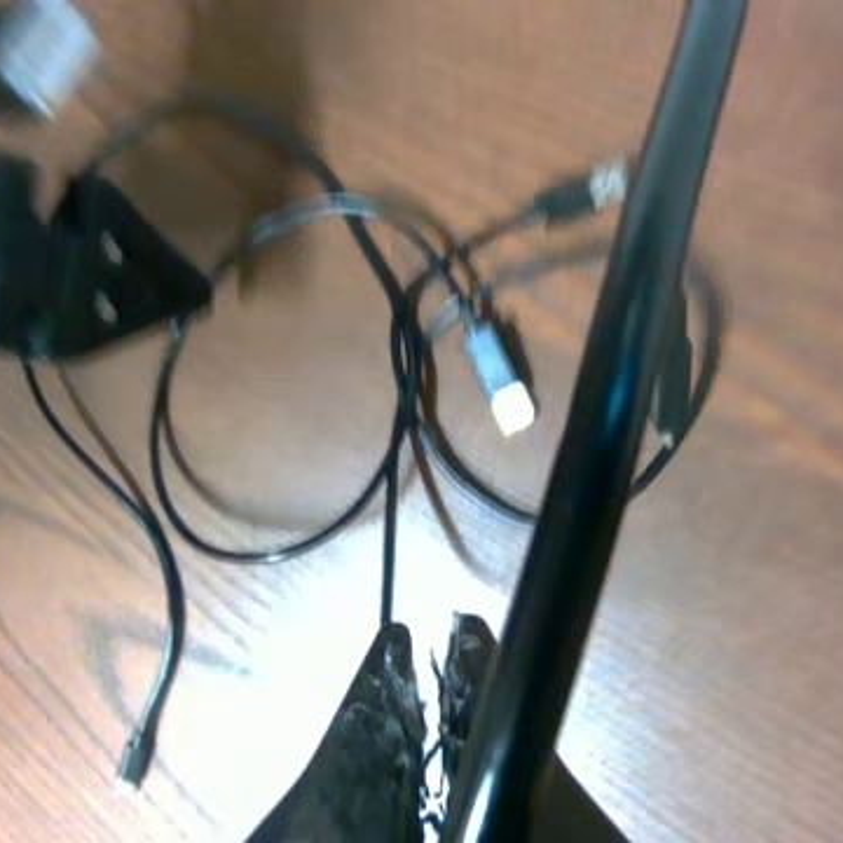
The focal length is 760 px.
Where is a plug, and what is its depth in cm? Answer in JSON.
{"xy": [511, 406], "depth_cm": 29.2}
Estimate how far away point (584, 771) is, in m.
0.278
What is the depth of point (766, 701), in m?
0.257
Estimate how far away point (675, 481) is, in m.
0.271
